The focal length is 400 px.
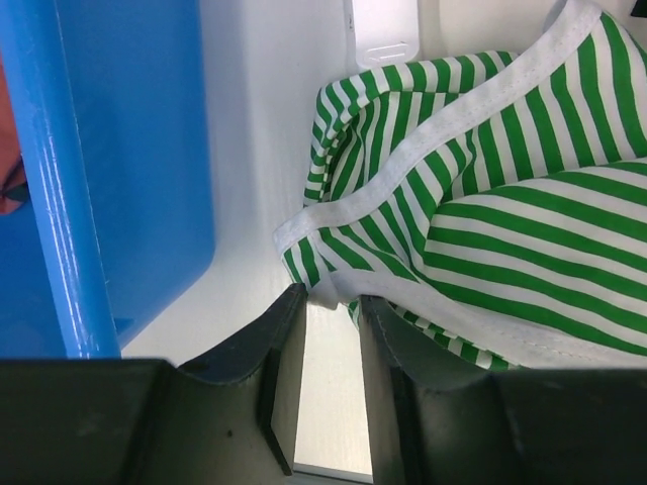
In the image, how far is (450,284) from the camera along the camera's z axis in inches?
5.21

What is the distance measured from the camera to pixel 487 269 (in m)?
0.13

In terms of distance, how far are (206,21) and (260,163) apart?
0.08 metres

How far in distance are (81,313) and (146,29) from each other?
0.12 metres

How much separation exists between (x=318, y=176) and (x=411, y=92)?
0.05 m

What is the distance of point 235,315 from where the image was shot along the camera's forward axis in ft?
0.85

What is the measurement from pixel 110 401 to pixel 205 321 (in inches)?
9.81

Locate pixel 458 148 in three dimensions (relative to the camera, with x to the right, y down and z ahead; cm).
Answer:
(4.6, -3.4, 13.9)

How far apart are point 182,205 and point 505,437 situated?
0.643ft

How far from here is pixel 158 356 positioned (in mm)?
291

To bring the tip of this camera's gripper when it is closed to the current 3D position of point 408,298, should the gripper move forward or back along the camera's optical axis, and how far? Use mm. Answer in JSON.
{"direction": "back", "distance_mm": 20}

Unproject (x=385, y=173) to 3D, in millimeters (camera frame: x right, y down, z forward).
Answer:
(21, -26, 145)

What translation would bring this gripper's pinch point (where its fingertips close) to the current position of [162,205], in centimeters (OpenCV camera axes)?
(-7.8, -3.6, 3.3)

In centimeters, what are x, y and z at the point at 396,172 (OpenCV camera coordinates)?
(2.5, -2.6, 14.2)

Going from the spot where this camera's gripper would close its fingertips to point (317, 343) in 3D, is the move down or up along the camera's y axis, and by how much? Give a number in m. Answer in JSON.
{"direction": "down", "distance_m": 0.043}

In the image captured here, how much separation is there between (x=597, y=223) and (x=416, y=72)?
0.09m

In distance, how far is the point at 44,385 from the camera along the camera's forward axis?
3.3 cm

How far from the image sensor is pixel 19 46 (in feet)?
0.34

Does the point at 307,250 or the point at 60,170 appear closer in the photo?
the point at 60,170

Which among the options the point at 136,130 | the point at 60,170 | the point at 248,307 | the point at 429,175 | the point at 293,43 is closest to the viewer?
the point at 60,170

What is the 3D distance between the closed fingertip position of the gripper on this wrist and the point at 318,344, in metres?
0.11

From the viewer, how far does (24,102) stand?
0.11 m

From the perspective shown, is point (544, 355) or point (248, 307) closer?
point (544, 355)

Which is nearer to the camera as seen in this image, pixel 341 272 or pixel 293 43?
pixel 341 272

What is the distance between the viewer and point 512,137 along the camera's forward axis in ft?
0.45

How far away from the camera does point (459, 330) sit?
0.411ft

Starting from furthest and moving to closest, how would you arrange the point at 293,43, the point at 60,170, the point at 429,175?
the point at 293,43, the point at 429,175, the point at 60,170
